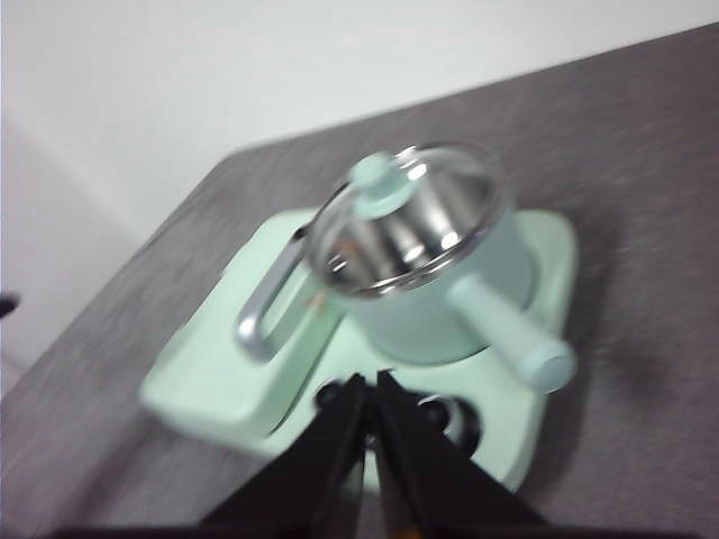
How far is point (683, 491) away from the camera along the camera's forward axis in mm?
292

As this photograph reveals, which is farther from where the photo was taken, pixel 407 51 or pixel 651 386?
pixel 407 51

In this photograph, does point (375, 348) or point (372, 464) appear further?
point (375, 348)

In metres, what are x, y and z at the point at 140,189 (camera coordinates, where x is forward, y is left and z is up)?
(1.346, 0.602, 0.209)

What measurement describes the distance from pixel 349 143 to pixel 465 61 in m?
0.221

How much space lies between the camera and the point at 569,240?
0.394 m

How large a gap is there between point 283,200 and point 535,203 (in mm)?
421

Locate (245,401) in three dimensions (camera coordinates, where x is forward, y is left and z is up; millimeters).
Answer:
(387, 94, -102)

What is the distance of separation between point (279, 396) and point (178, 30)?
787 mm

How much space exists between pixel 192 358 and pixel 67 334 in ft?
1.656

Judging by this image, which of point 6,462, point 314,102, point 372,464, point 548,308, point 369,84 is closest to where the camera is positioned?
point 372,464

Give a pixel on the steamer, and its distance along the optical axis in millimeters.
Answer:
(449, 295), 321 millimeters

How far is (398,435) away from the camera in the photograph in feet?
0.296

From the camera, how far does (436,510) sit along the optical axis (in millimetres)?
69

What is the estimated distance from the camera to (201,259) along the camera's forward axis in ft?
2.616

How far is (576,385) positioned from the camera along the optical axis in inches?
14.43

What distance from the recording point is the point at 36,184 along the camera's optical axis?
1330 millimetres

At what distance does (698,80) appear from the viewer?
0.537 meters
